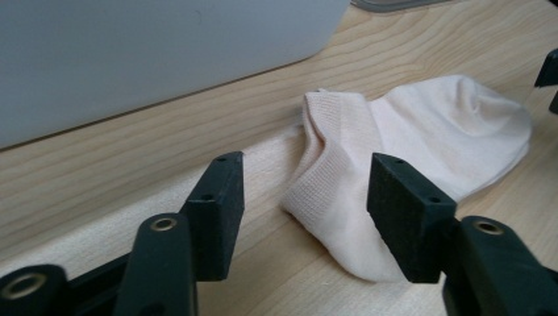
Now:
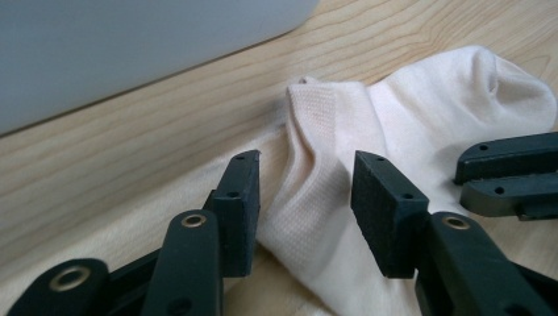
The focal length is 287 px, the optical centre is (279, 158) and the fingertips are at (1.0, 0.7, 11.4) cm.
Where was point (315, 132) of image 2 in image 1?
[325, 126]
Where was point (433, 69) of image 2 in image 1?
[424, 89]
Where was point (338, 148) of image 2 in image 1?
[343, 141]
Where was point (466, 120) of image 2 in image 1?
[454, 129]
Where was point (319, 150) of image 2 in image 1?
[328, 138]
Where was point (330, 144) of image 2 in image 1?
[337, 137]
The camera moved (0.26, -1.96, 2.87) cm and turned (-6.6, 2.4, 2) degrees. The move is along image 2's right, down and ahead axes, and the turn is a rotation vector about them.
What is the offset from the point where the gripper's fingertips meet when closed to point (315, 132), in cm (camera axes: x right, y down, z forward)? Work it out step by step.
Same point in image 1: (325, 126)
Lens distortion: small
Without the rotation = (325, 126) rotated by (6.6, -2.4, -2) degrees = (312, 91)
Shift in y = 91 − 132 = -41 px
Pixels from centre = 91 − 158 = -67 px
Depth = (focal length × move down − pixels from centre × move ahead) / shift = (287 × (-1.96) − (-67) × 2.87) / (-41) = (-562.52 − (-192.29)) / (-41) = -370.23 / (-41) = 9.0 cm
Right of the camera = (x − centre x) × depth / focal length = (315 − 279) × 9.0 / 287 = 1.1 cm
Down from the camera = (y − centre y) × depth / focal length = (132 − 158) × 9.0 / 287 = -0.8 cm
Offset = (right, down, depth) − fingertips = (1.1, -0.8, 9.0) − (1.0, 0.7, 11.4) = (0.1, -1.5, -2.4) cm
Would closing now pinch that exact spot? no
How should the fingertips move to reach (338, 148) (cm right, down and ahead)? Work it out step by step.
Same point in image 1: (343, 141)
Lens distortion: small
Without the rotation = (343, 141) rotated by (6.6, -2.4, -2) degrees = (330, 106)
Shift in y = 106 − 148 = -42 px
Pixels from centre = 106 − 158 = -52 px
Depth = (focal length × move down − pixels from centre × move ahead) / shift = (287 × (-1.96) − (-52) × 2.87) / (-42) = (-562.52 − (-149.24)) / (-42) = -413.28 / (-42) = 9.8 cm
Right of the camera = (x − centre x) × depth / focal length = (338 − 279) × 9.8 / 287 = 2.0 cm
Down from the camera = (y − centre y) × depth / focal length = (148 − 158) × 9.8 / 287 = -0.3 cm
Offset = (right, down, depth) − fingertips = (2.0, -0.3, 9.8) − (1.0, 0.7, 11.4) = (1.0, -1.0, -1.6) cm
Would closing now pinch that exact spot? maybe
